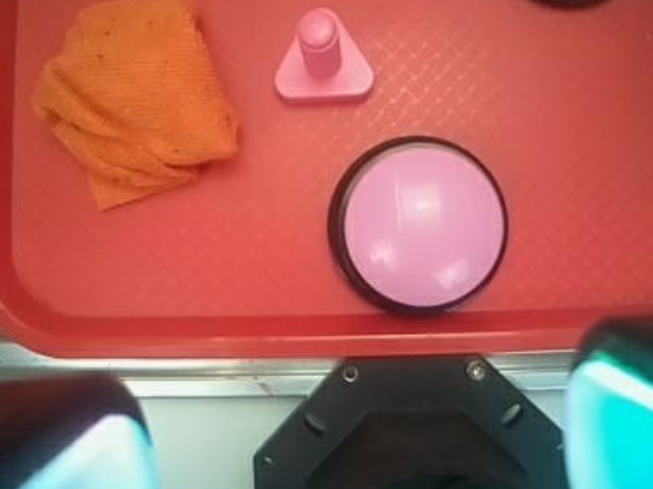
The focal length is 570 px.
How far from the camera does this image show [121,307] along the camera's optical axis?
0.956 ft

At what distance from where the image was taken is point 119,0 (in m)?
0.28

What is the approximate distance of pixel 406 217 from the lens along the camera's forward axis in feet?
0.82

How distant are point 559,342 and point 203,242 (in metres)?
0.18

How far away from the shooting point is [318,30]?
9.11 inches

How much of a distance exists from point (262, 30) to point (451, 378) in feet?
0.65

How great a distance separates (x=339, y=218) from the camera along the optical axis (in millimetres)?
263

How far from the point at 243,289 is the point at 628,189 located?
0.666ft

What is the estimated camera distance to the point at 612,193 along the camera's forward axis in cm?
27.8

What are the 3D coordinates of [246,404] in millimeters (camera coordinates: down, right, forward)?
(80, -40, 290)

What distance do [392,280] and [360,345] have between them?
0.131ft

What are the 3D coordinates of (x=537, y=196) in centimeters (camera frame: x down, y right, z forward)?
(-2.4, 10.7, 28.0)

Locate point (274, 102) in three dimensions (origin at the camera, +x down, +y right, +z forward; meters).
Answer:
(-0.072, -0.027, 0.288)

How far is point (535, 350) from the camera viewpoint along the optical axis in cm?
27.7

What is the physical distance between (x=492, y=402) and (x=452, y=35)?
0.604ft

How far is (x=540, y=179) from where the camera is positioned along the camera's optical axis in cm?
28.0

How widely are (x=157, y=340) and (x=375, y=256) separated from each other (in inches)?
4.51

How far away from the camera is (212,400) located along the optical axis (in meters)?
0.29
